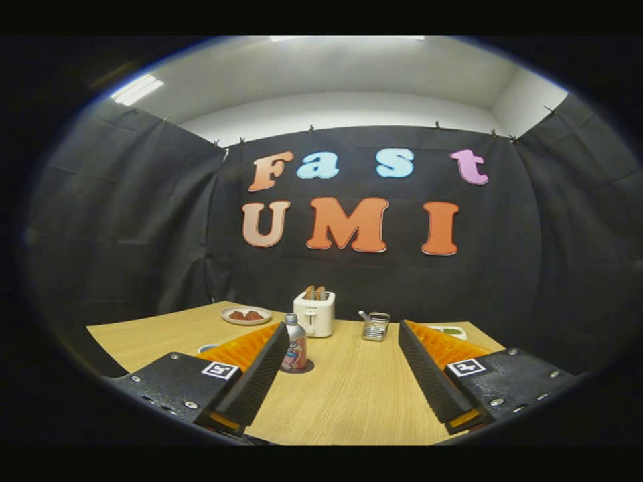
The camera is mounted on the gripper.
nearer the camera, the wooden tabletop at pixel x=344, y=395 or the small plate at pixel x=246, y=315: the wooden tabletop
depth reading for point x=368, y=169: 95.2 centimeters
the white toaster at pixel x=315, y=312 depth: 64.1 centimeters
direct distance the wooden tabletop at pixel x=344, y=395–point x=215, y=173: 139.1 centimeters
